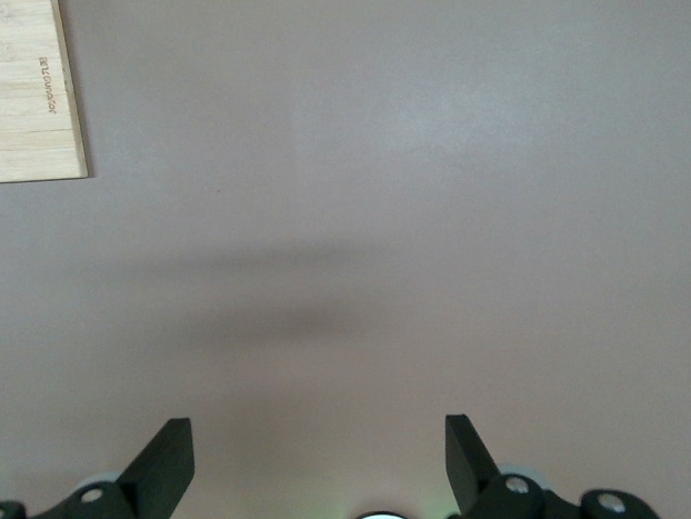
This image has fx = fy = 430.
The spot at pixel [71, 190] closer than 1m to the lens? Yes
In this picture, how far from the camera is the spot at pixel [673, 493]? 0.636m
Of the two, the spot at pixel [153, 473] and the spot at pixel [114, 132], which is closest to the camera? The spot at pixel [153, 473]
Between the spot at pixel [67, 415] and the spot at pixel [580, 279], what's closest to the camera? The spot at pixel [580, 279]
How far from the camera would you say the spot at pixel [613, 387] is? 0.611m
